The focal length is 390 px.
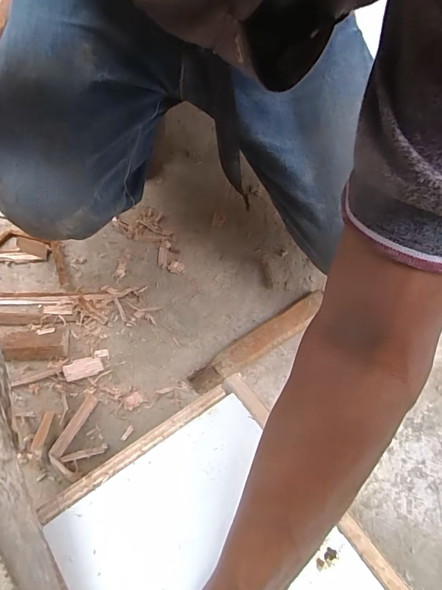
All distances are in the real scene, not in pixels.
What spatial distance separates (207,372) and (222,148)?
280 millimetres

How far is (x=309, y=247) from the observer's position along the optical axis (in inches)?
17.66

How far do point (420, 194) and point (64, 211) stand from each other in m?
0.292

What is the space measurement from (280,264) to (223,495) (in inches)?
13.53

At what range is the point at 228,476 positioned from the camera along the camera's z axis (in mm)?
369

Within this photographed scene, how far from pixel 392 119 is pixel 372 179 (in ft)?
0.084

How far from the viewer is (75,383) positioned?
1.697 ft

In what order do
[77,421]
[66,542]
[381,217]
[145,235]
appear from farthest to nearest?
1. [145,235]
2. [77,421]
3. [66,542]
4. [381,217]

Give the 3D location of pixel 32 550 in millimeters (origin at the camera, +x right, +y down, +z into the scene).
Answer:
(-133, 181, 272)

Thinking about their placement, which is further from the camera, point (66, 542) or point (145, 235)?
point (145, 235)

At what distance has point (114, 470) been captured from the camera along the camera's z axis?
36.2 centimetres

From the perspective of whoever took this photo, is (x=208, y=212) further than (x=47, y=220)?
Yes

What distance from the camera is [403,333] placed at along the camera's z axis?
20.3 cm

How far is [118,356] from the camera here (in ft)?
1.767

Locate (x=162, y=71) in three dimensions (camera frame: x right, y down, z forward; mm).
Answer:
(-59, -226, 396)

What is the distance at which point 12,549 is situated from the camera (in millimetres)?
287

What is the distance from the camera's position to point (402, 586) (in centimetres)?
33.5

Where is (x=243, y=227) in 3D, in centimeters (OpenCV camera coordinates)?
(3.6, -10.8, 62.6)

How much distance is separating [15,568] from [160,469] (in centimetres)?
13.2

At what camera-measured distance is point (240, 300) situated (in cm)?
57.5

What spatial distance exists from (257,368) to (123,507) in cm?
26.1

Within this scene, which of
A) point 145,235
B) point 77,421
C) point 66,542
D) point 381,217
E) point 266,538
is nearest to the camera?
point 381,217

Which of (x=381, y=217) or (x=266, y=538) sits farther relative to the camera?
(x=266, y=538)
